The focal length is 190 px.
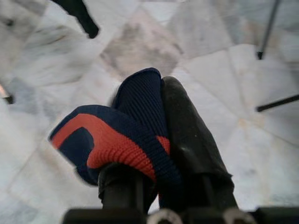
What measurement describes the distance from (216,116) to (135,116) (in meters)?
0.75

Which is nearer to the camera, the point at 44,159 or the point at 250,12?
the point at 44,159

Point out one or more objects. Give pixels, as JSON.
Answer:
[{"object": "navy-and-red knit garment", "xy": [112, 140]}]

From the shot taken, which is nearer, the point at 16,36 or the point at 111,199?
the point at 111,199

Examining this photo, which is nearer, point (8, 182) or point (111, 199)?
point (111, 199)

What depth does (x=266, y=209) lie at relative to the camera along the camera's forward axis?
2.37 inches

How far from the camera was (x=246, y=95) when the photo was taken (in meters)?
0.80

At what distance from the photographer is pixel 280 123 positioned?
30.26 inches

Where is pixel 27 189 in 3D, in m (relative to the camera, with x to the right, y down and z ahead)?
(-0.421, 0.278, 0.646)

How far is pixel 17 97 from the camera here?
2.532 feet

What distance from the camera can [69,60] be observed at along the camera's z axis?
2.716 feet

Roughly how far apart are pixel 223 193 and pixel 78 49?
89.6cm

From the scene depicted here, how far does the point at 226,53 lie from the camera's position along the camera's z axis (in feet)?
2.79

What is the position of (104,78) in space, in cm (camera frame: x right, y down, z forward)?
(-19.2, -13.2, 80.0)

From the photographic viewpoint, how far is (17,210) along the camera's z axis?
62.4 centimetres

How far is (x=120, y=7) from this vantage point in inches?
36.32

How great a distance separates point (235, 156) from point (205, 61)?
0.41m

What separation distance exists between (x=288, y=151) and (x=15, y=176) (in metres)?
1.02
